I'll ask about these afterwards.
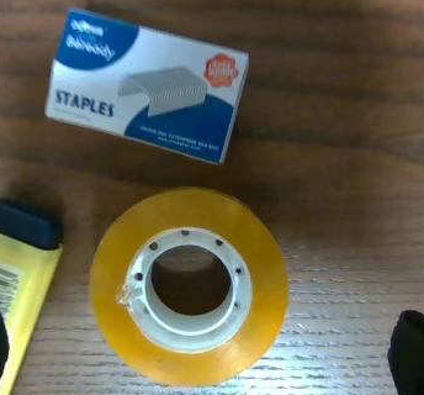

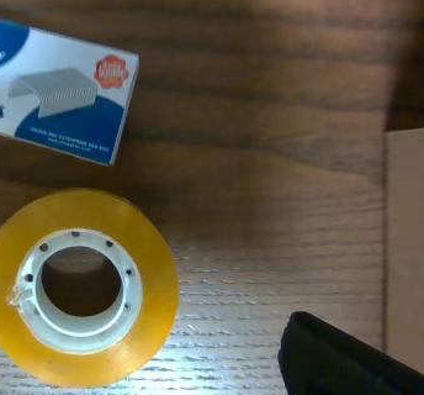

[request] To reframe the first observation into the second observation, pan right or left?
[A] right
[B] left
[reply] A
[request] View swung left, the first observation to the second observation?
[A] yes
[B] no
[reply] B
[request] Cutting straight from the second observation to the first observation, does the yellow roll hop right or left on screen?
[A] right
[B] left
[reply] A
